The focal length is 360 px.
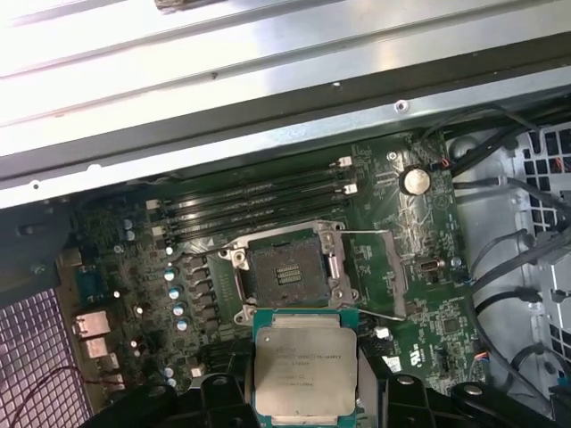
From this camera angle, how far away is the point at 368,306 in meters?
0.291

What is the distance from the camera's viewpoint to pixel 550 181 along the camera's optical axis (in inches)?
10.38

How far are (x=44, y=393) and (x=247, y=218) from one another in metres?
0.177

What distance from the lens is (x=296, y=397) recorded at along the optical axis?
0.495 ft

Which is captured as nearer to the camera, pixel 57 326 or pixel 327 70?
pixel 57 326

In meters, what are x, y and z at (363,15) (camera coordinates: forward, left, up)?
(0.295, -0.067, 0.171)

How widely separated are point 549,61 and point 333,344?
13.7 cm

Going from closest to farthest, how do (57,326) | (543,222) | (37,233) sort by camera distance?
(37,233) < (57,326) < (543,222)

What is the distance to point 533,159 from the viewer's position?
276 millimetres

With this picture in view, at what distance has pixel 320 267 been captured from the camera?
0.931 feet

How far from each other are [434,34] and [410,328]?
248 mm

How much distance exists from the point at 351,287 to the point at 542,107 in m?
0.204

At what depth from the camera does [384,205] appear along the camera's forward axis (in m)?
0.284

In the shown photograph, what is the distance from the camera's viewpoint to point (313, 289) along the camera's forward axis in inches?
11.24

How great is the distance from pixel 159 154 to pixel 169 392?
0.266 ft

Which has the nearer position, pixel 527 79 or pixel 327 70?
pixel 527 79

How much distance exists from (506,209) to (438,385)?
16.2 centimetres

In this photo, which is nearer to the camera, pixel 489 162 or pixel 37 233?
pixel 37 233

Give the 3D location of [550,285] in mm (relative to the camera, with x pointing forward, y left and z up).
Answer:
(210, -160, -40)

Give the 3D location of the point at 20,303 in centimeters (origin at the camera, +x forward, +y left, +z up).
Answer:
(21.8, 16.5, -5.3)

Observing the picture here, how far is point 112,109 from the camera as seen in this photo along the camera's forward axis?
305 mm

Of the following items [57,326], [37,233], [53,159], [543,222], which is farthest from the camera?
[543,222]

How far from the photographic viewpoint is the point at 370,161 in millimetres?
281
